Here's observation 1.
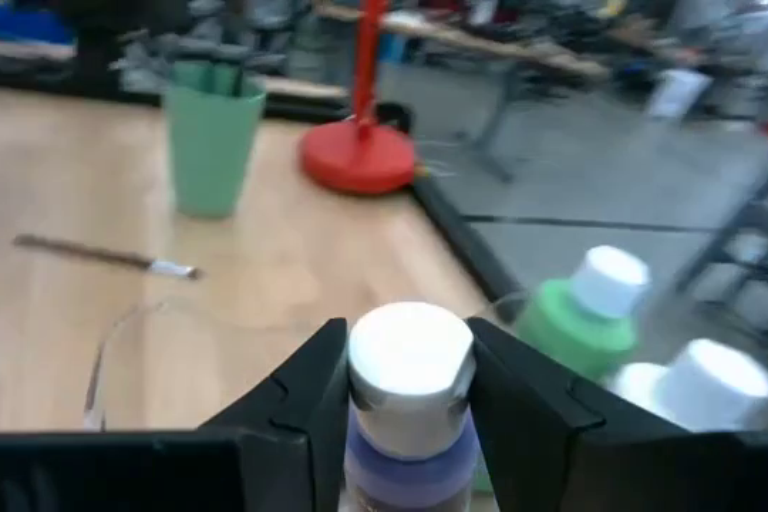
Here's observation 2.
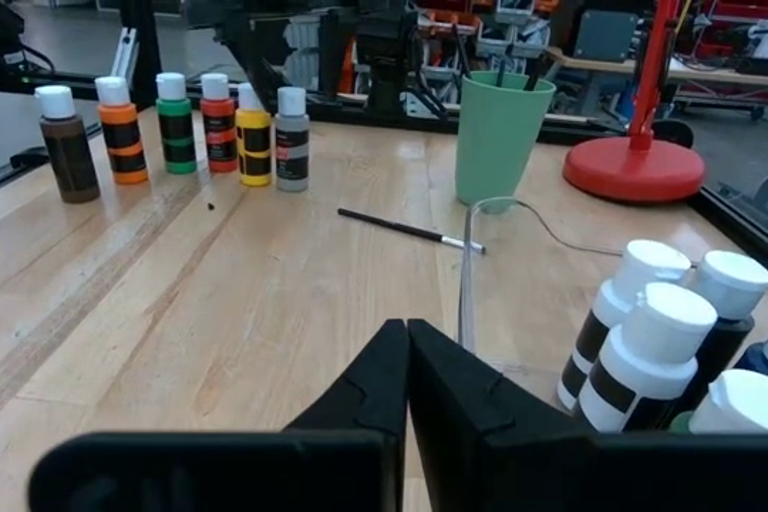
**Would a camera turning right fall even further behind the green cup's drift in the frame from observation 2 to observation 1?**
Yes.

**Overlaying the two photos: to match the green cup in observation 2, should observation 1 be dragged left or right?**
Right.

